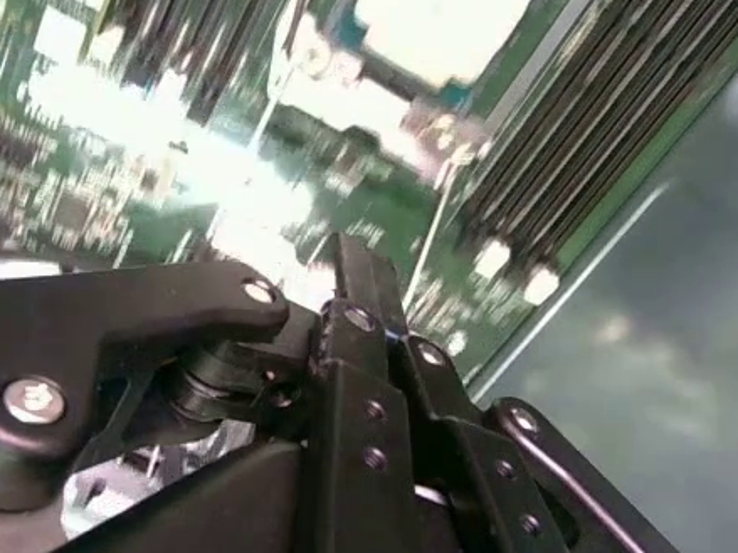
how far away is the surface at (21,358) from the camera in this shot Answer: 7.2 centimetres
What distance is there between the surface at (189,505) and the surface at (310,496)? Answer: 1.4 centimetres
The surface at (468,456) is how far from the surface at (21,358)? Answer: 6.3 centimetres
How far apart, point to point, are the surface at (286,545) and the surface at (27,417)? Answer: 3.1 centimetres
